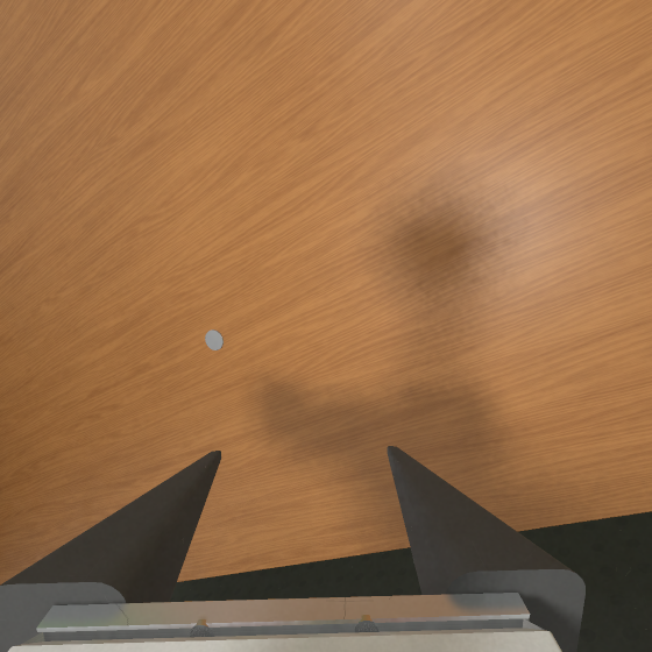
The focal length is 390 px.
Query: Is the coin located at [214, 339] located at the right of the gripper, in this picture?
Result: nope
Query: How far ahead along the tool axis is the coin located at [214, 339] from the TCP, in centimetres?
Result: approx. 21.7 centimetres
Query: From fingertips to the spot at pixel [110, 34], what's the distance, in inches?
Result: approx. 16.1 inches
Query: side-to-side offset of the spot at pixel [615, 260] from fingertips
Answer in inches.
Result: right: 7.8 inches
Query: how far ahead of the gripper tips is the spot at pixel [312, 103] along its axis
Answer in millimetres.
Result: approx. 180 millimetres
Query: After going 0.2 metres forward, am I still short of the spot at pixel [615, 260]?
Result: nope
